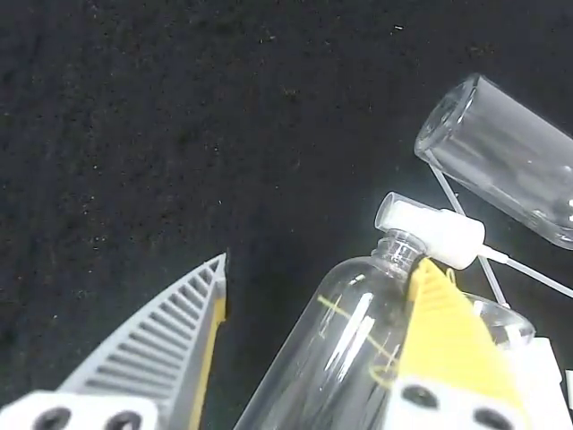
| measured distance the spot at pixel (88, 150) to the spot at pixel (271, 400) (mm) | 126 |
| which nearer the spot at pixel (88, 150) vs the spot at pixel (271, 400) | spot at pixel (271, 400) |
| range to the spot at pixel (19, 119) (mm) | 175 |
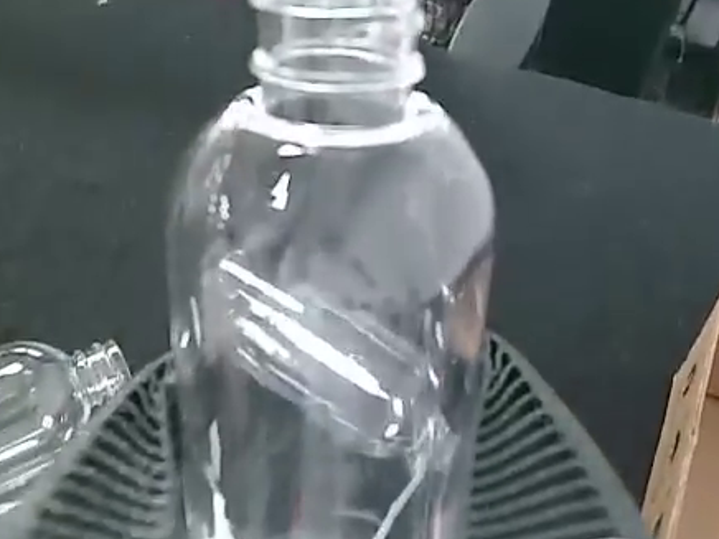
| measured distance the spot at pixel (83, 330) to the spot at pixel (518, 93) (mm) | 280 |
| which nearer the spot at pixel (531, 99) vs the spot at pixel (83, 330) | spot at pixel (83, 330) |
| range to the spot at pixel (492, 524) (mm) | 113 |
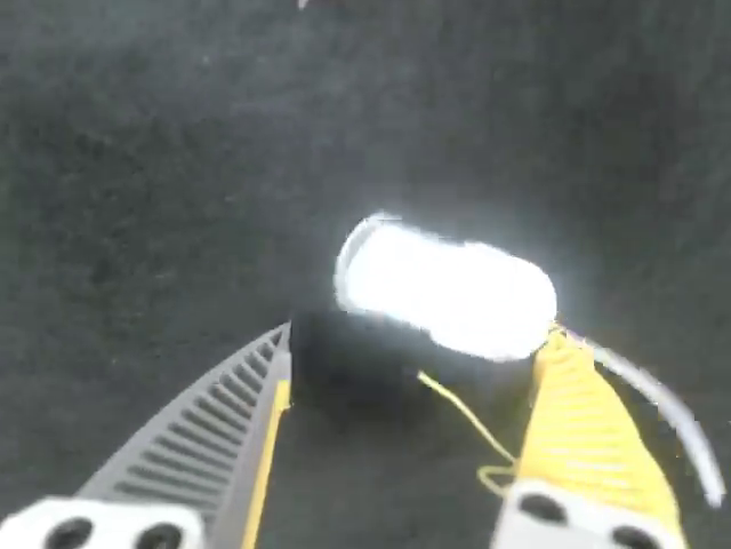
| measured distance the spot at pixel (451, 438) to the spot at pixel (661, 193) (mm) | 81 |
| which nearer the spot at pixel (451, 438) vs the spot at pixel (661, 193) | spot at pixel (661, 193) |
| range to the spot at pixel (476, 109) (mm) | 96 |
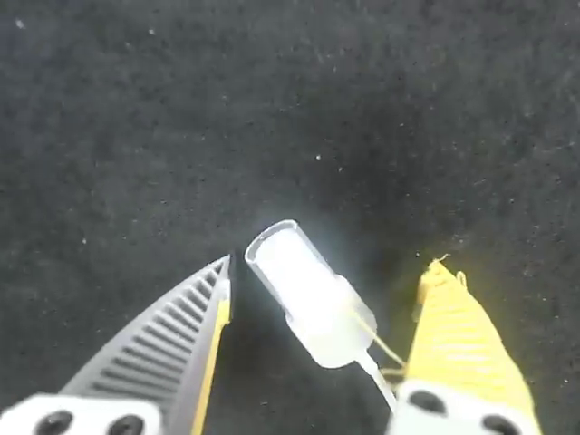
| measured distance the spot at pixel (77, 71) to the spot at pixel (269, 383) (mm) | 114 |
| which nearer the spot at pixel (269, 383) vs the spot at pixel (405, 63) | spot at pixel (405, 63) |
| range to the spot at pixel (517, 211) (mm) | 127 |
